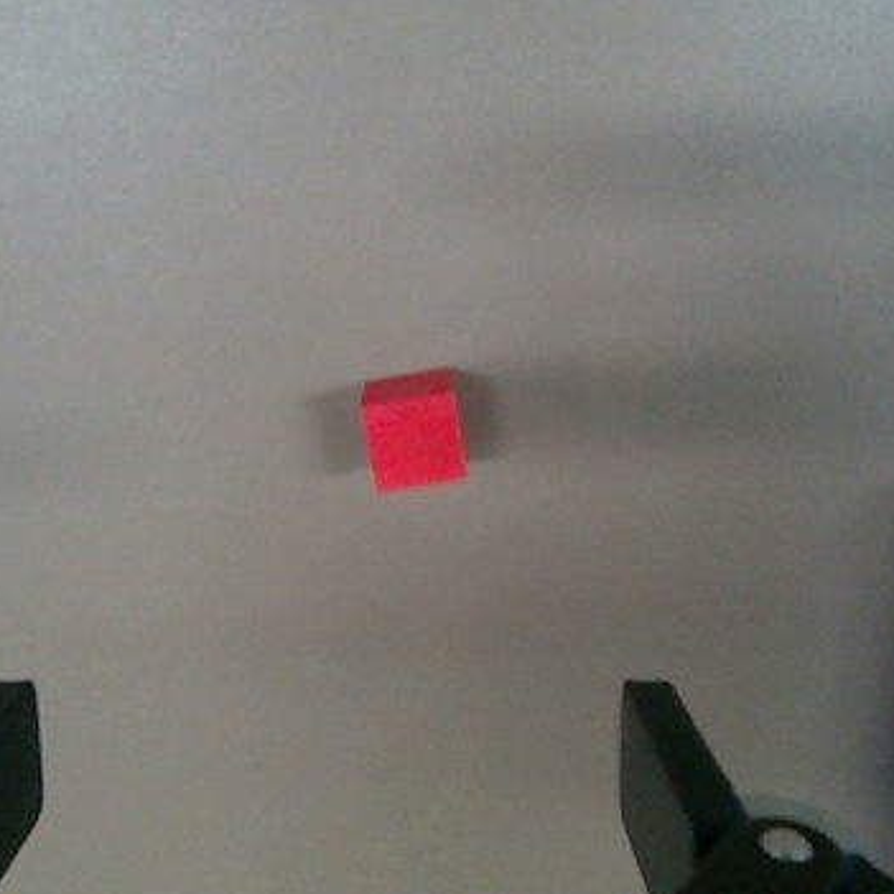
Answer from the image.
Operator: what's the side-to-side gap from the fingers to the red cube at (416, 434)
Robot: Right by 0.018 meters.
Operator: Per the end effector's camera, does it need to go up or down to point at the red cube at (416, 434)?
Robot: Up.
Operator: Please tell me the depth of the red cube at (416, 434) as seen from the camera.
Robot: 0.363 meters.
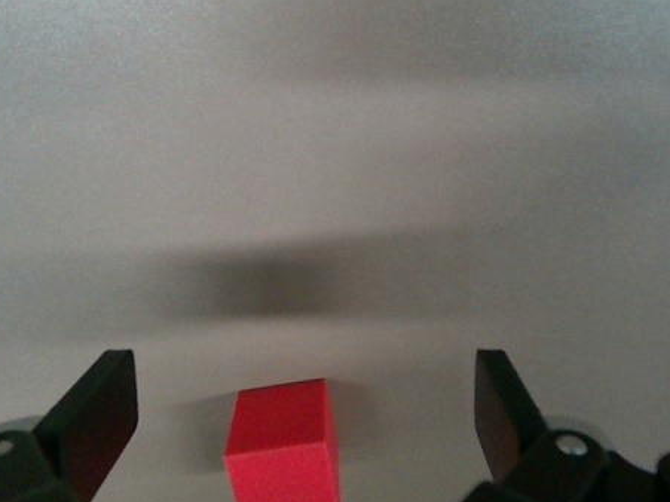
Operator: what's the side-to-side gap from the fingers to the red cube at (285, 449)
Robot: Left by 0.009 meters.
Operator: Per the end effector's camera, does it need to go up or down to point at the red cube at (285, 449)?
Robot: Down.
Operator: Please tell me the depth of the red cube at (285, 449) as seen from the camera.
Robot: 0.189 meters.
